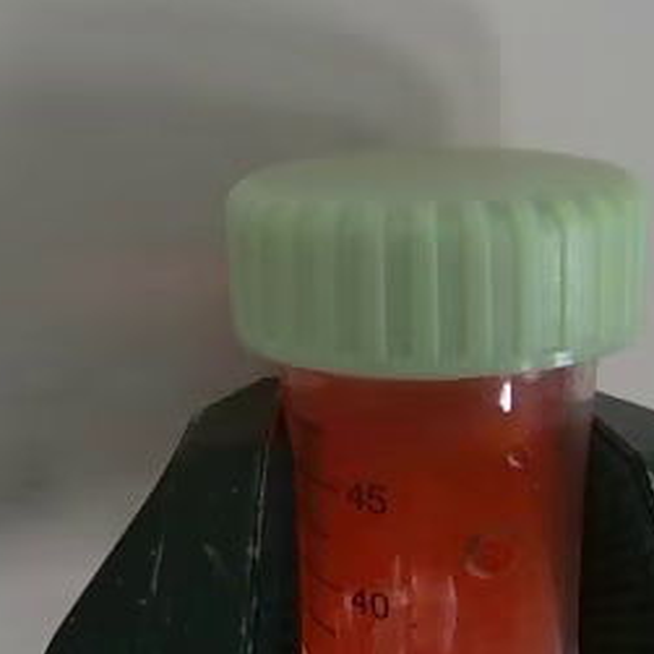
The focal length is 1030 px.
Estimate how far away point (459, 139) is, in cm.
9.9
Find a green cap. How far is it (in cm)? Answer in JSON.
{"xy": [452, 261], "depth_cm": 7.1}
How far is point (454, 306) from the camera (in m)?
0.072
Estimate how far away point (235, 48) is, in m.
0.092
